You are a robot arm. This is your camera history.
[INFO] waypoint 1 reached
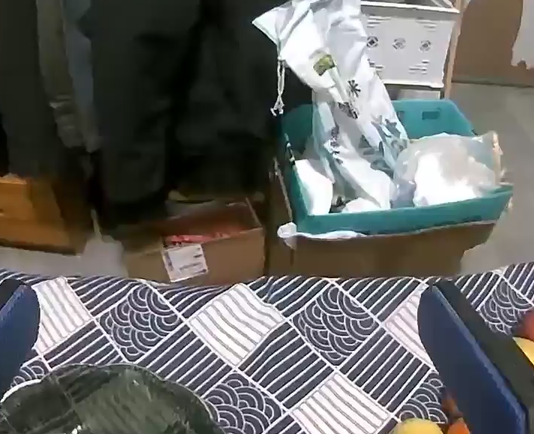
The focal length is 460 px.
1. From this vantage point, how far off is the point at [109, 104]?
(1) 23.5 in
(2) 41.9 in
(1) 23.5 in
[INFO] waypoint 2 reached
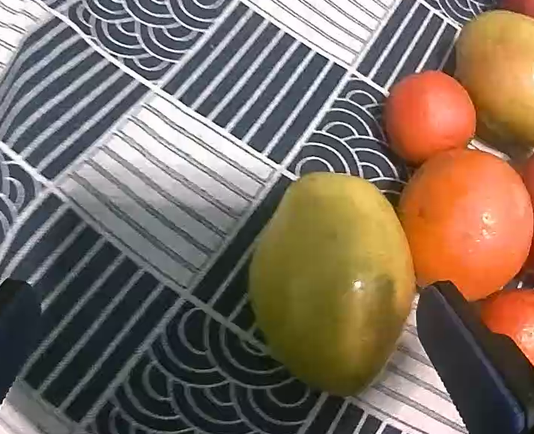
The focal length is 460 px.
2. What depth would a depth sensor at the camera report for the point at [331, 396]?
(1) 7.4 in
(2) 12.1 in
(1) 7.4 in
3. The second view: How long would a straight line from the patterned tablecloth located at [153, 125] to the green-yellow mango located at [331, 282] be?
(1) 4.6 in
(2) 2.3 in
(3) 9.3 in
(1) 4.6 in
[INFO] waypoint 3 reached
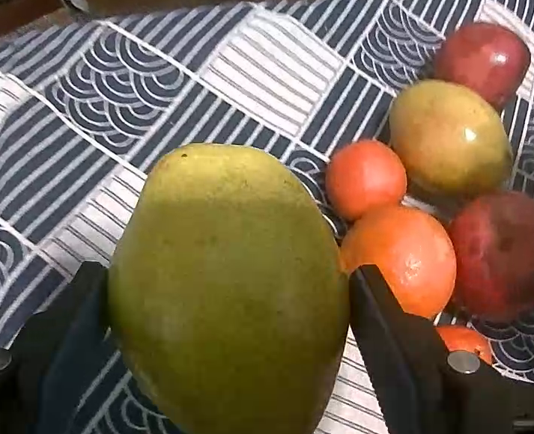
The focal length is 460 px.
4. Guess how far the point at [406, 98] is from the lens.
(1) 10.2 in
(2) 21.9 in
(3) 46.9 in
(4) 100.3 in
(1) 10.2 in
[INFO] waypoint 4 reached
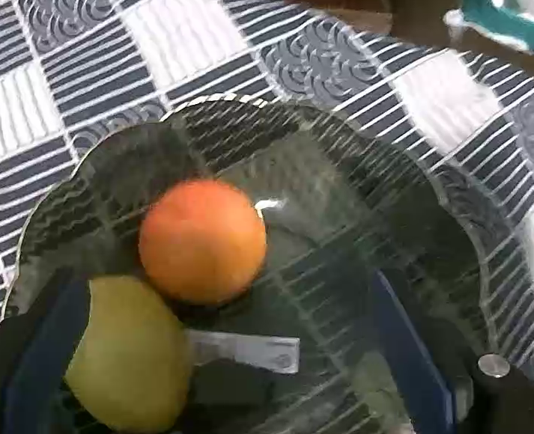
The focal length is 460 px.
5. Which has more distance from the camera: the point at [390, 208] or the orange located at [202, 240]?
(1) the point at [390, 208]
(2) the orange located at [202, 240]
(1) the point at [390, 208]
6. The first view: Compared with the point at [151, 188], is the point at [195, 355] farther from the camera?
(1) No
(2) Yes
(1) No
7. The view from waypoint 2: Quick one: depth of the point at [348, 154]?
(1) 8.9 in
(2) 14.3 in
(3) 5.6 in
(1) 8.9 in
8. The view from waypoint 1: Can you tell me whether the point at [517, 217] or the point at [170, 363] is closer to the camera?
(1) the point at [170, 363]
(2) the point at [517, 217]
(1) the point at [170, 363]
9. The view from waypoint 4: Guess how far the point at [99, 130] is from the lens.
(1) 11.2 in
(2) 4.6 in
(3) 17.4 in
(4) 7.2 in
(1) 11.2 in
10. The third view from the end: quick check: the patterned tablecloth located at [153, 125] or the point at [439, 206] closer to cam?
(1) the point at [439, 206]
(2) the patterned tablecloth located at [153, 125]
(1) the point at [439, 206]
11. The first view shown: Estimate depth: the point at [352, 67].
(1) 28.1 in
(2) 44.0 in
(1) 28.1 in
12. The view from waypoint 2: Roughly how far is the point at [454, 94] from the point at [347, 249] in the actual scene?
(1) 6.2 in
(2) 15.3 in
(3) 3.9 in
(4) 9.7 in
(3) 3.9 in
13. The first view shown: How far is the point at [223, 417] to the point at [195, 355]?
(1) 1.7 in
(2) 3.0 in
(2) 3.0 in
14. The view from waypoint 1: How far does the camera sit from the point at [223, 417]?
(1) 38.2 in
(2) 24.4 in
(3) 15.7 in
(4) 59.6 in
(3) 15.7 in
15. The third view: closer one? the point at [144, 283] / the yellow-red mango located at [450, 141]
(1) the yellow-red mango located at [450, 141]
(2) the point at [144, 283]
(2) the point at [144, 283]
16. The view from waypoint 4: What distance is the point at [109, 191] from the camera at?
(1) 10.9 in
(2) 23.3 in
(1) 10.9 in
